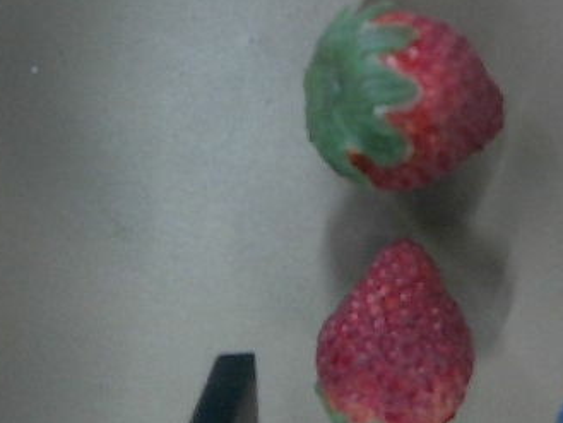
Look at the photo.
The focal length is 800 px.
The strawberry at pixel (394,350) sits 17 millimeters from the gripper's fingertips.
